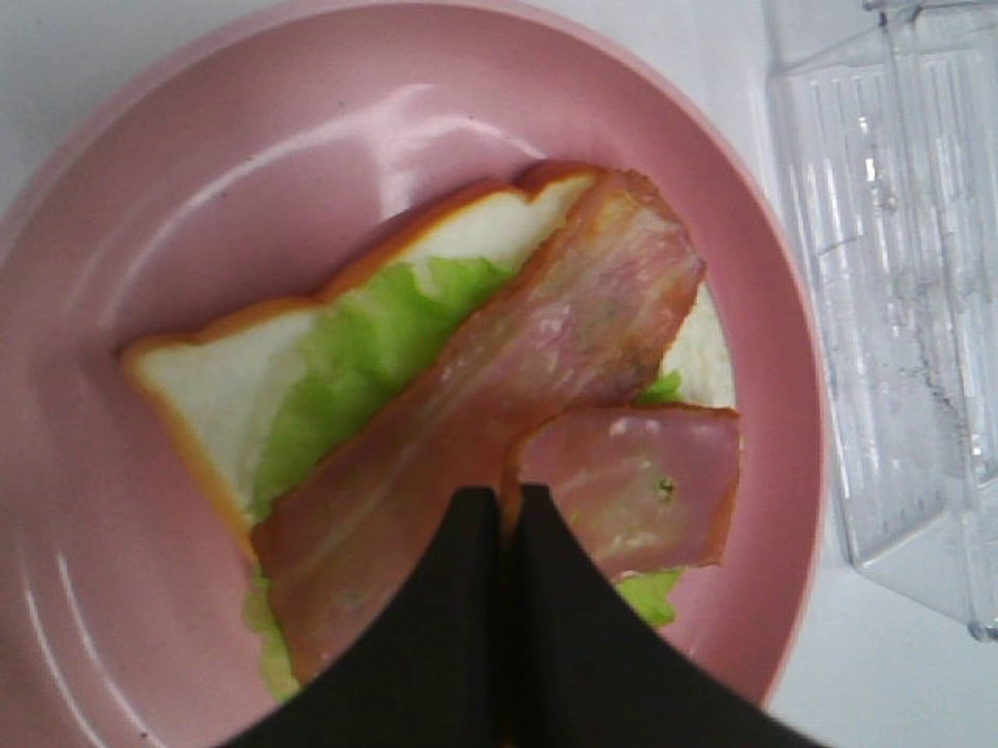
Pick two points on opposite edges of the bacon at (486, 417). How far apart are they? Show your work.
Physical size ≈ 12.8 cm
Edge pixels: (281, 625), (679, 223)
Size in pixels = √((679 - 281)² + (625 - 223)²) = 566 px
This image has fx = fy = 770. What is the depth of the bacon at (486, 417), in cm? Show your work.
Distance from the camera = focal length × physical size / size in pixels = 770 × 12.8 / 566 = 17.4 cm
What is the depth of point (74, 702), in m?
0.14
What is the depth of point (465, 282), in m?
0.17
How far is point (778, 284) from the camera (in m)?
0.21
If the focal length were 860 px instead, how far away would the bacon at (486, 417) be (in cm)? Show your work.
Distance from the camera = focal length × physical size / size in pixels = 860 × 12.8 / 566 = 19.4 cm
